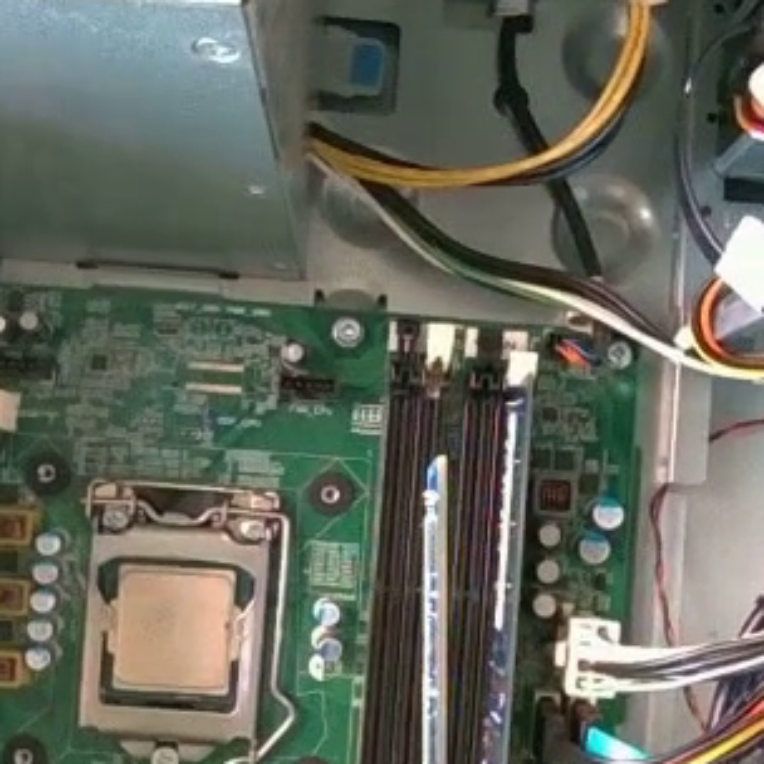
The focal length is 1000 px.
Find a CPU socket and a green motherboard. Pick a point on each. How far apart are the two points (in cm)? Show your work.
CPU socket: at (187, 561), depth ≈ 26.0 cm
Green motherboard: at (54, 516), depth ≈ 26.2 cm
Offset across the image ≈ 3.7 cm
Depth offset = 26.2 - 26.0 = 0.2 cm
Total distance = √(offset across the image² + depth offset²) = √(3.7² + 0.2²) = 3.7 cm
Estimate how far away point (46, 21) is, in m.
0.133
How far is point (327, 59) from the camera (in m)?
0.278
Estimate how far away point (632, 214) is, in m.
0.282
